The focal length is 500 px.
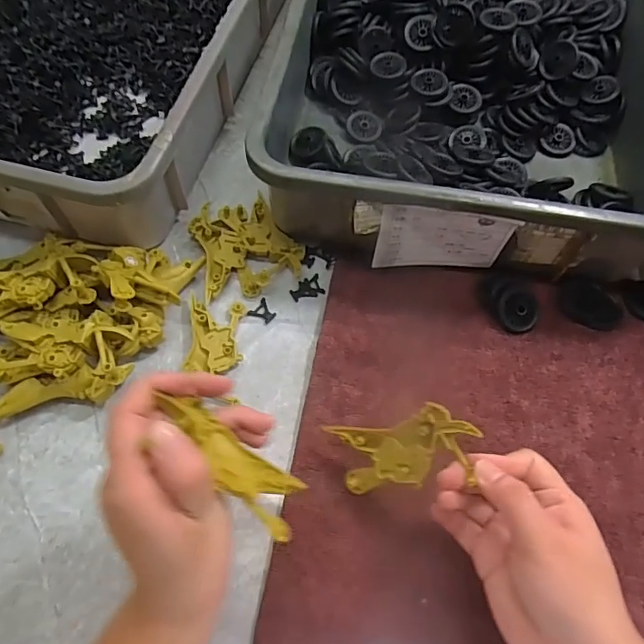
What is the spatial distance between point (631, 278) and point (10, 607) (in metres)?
0.552

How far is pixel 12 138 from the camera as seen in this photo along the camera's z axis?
19.05 inches

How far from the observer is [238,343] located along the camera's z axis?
41.4 centimetres

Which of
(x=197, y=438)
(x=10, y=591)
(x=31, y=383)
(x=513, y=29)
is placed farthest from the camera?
(x=513, y=29)

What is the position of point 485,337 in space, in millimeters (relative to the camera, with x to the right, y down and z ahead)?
(136, 13, 414)

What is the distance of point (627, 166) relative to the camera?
0.498 meters

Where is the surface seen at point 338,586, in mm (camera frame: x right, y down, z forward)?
(11, 176, 333)

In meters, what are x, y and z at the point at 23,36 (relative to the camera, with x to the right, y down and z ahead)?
(-0.325, -0.311, 0.544)

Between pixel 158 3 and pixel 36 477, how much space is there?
0.541m

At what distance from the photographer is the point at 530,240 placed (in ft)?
1.336

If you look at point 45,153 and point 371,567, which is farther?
point 45,153

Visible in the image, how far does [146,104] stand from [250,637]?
0.504 meters

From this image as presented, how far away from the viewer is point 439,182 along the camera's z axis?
0.440m

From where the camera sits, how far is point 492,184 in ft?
1.469

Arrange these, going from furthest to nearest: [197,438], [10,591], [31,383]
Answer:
[31,383]
[10,591]
[197,438]

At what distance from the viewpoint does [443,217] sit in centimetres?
39.8

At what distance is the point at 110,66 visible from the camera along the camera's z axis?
542mm

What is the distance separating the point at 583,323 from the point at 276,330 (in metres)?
0.260

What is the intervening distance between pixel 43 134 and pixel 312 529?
45.7cm

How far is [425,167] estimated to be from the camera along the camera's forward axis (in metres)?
0.437

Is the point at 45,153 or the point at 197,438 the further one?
the point at 45,153

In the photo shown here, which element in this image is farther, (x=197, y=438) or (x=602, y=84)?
(x=602, y=84)

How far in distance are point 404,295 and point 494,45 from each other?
0.286m
